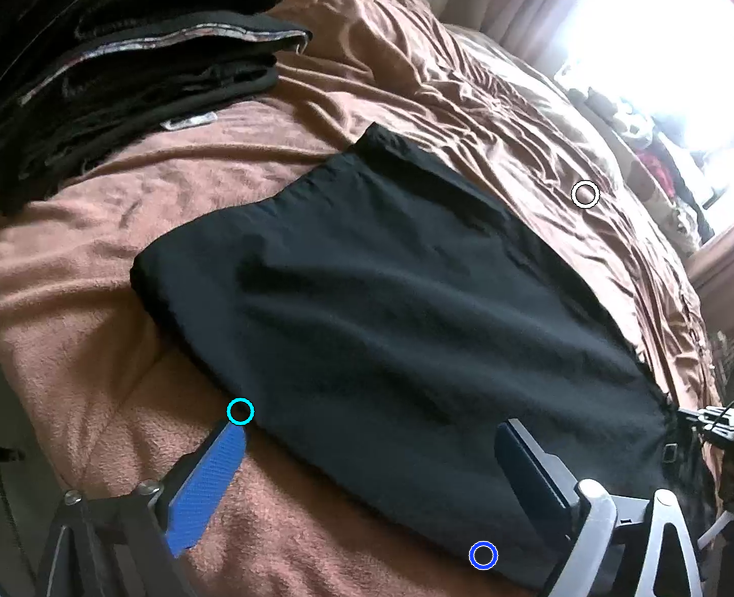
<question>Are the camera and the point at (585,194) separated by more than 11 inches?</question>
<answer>yes</answer>
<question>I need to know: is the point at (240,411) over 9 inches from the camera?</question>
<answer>no</answer>
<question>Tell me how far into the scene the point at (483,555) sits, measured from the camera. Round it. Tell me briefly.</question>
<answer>It's 4 inches away.</answer>
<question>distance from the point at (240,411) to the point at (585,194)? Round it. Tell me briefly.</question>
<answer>I'd say 25 inches.</answer>
